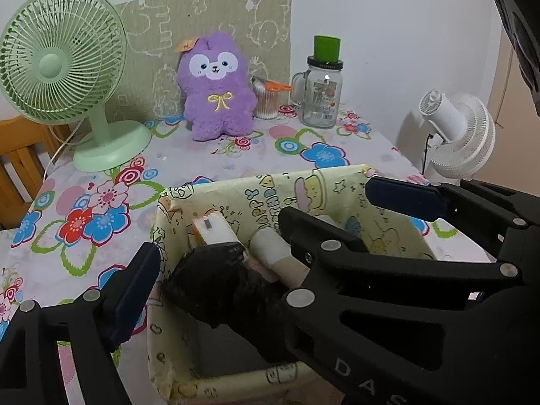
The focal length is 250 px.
Q1. Could you check which is nearer to the camera, the rolled grey-beige cloth or the green desk fan?
A1. rolled grey-beige cloth

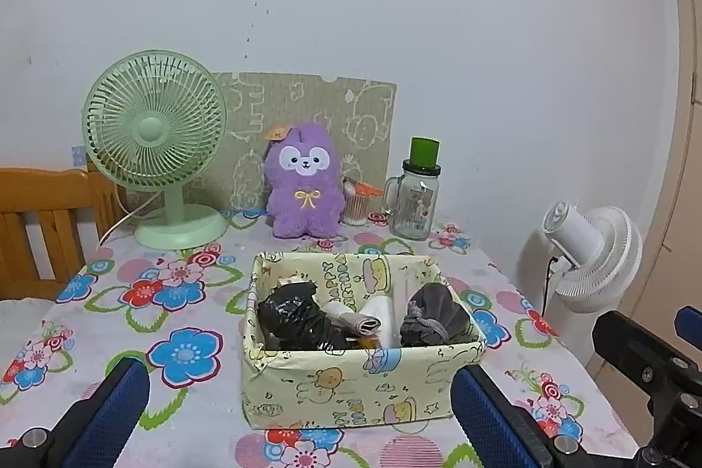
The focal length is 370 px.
Q2. Could you check which is nearer to the camera, the small orange-lidded cup or the green lid?
A2. green lid

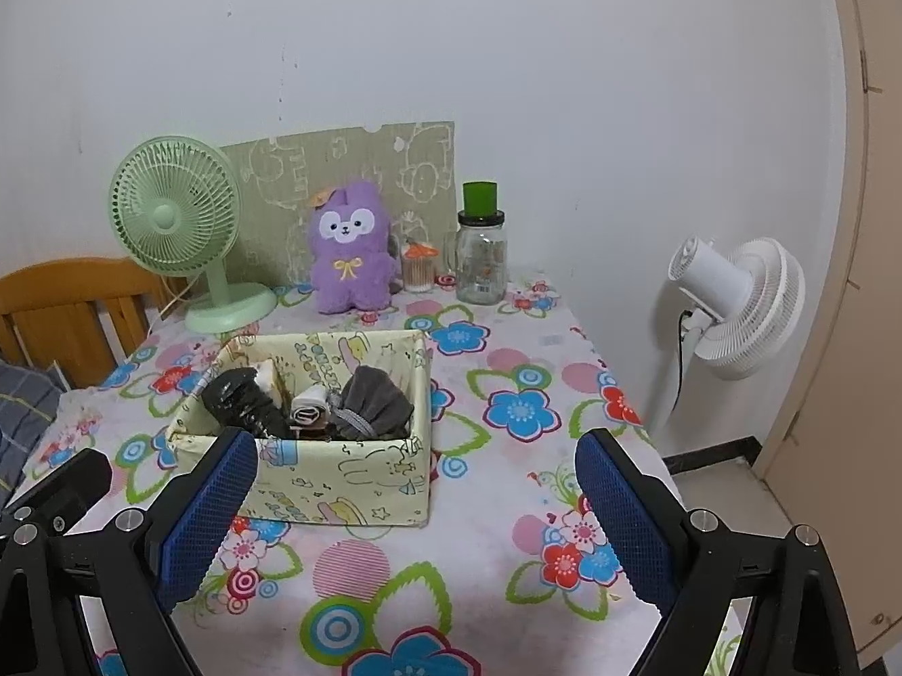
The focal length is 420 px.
Q3. Could you check which is nearer to the camera, the purple plush toy or the pale yellow cartoon-print fabric box?
A3. pale yellow cartoon-print fabric box

